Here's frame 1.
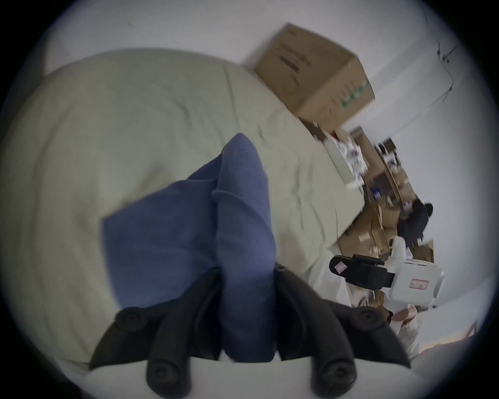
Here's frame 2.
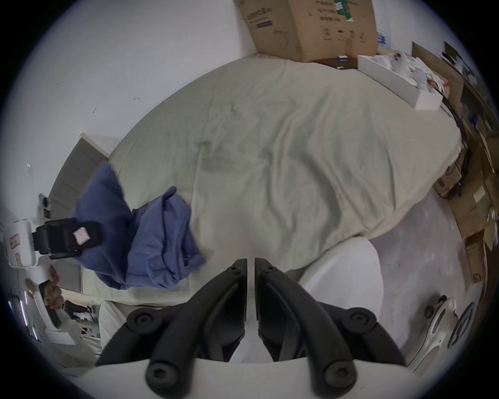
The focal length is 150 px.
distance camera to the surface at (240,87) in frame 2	16.0 inches
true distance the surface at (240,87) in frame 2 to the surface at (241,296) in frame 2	21.7 inches
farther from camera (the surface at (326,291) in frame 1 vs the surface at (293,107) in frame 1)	the surface at (293,107) in frame 1
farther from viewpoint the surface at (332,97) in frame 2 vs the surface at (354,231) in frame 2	the surface at (332,97) in frame 2
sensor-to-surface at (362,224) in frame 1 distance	41.0 inches
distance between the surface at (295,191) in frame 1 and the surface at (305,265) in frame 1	7.4 inches
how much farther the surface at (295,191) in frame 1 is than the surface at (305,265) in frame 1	3.2 inches
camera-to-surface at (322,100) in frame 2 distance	10.2 inches
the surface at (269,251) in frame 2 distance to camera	7.0 inches
